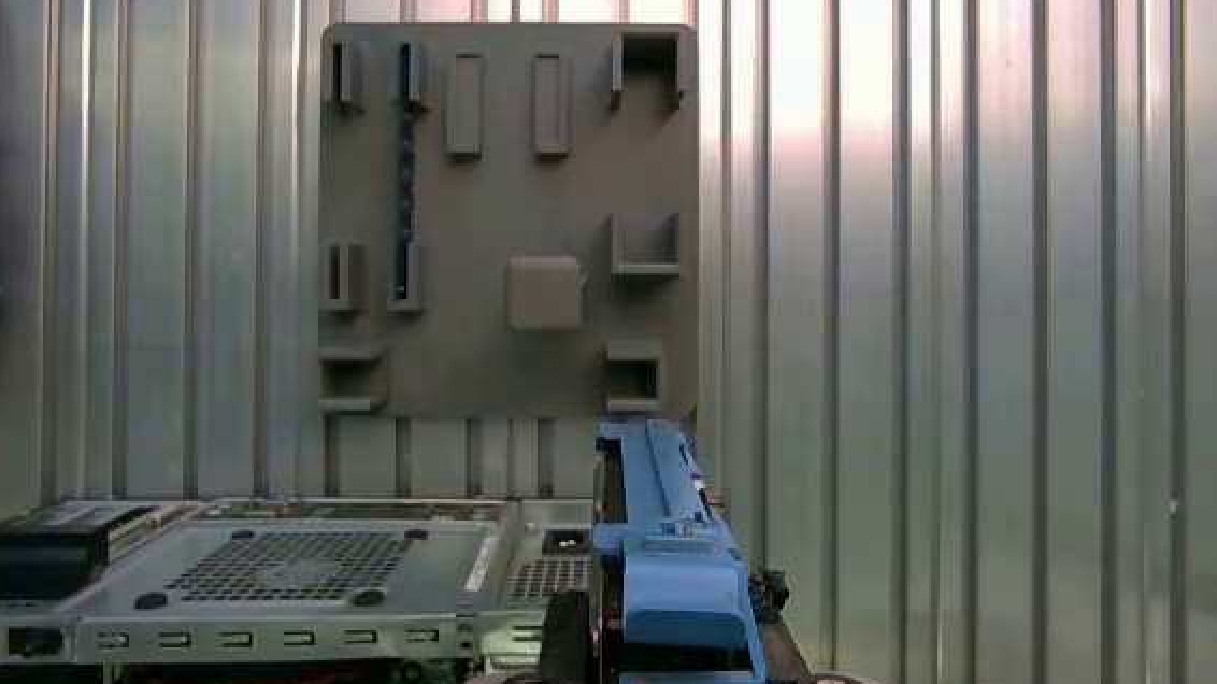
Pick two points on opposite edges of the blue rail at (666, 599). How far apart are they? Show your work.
True span ≈ 2.3 cm
Endpoints: (600, 602), (750, 597)
Span in pixels = sqrt((750 - 600)^2 + (602 - 597)^2) = 150 px
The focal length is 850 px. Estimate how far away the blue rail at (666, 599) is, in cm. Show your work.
Depth = focal length * true span / span in pixels = 850 * 2.3 / 150 = 13.0 cm
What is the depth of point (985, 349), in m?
0.476
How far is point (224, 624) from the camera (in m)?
0.300
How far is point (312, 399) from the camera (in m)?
0.470
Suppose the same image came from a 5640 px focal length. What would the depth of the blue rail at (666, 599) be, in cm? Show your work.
Depth = focal length * true span / span in pixels = 5640 * 2.3 / 150 = 86.5 cm
